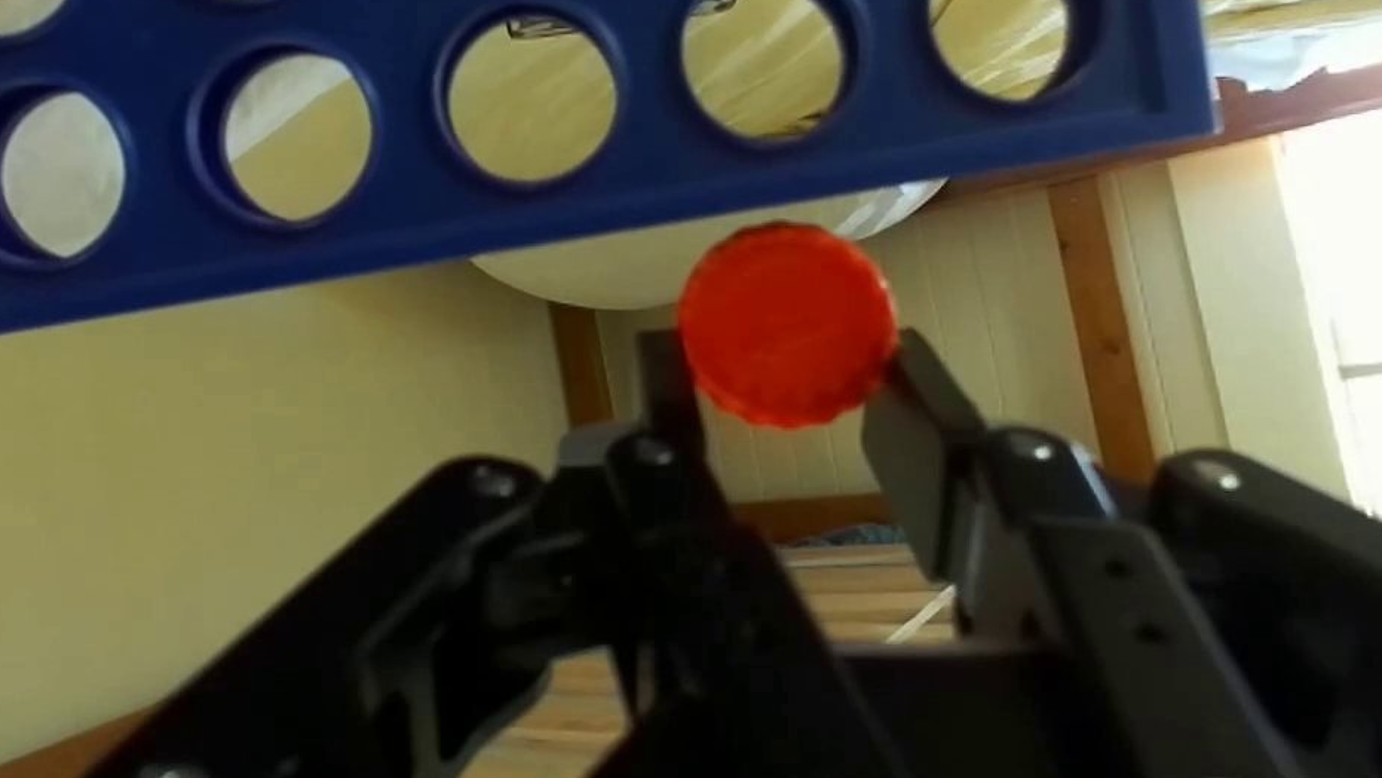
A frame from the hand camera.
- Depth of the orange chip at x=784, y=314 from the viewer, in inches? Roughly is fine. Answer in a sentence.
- The orange chip at x=784, y=314 appears at a camera distance of 6 inches.
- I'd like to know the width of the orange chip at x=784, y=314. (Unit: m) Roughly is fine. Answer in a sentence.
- The width of the orange chip at x=784, y=314 is 0.03 meters.
